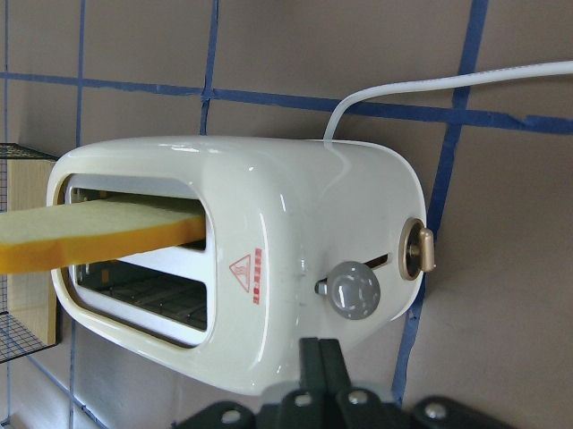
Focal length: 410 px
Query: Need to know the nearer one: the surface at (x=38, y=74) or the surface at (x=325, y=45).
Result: The surface at (x=325, y=45)
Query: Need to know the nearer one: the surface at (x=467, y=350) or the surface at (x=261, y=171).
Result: The surface at (x=261, y=171)
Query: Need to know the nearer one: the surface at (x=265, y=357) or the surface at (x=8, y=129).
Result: The surface at (x=265, y=357)
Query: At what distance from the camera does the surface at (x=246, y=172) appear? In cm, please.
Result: 18.1 cm
